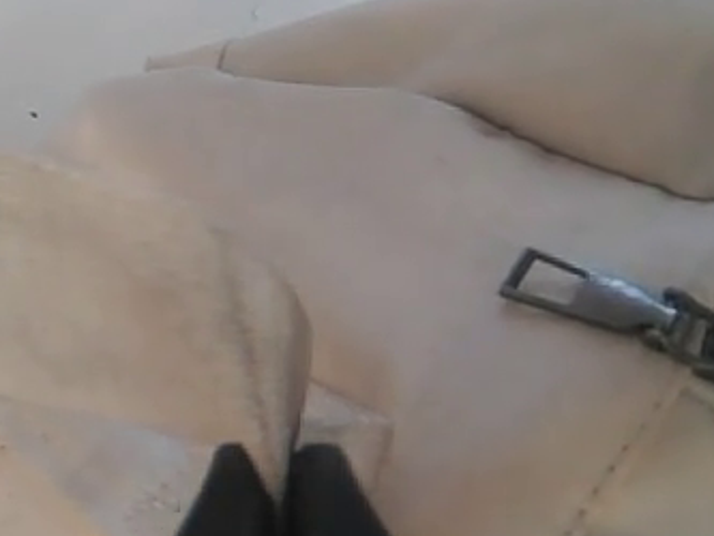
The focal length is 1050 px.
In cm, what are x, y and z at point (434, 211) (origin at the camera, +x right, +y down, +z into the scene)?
(1.9, -1.4, 26.1)

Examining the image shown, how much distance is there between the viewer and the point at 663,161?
279mm

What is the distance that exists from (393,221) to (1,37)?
0.220 meters

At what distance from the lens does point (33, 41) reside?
0.406 metres

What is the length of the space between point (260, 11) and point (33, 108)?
126 mm

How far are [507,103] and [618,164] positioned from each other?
0.106 feet

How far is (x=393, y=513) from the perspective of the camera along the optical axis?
22.6 centimetres

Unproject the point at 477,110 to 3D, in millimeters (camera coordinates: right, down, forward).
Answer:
(32, -42, 284)

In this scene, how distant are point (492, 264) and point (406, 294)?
0.078 feet

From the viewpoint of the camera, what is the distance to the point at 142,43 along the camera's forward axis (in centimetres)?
43.1

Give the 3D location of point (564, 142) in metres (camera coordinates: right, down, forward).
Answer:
(0.054, -0.033, 0.283)

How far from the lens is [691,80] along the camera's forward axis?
10.83 inches

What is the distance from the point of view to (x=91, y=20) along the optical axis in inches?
16.73

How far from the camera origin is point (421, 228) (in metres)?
0.258

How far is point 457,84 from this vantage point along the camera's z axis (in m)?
0.284

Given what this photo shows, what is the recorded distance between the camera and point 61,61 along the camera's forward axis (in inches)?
16.06

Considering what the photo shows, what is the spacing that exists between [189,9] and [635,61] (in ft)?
0.771
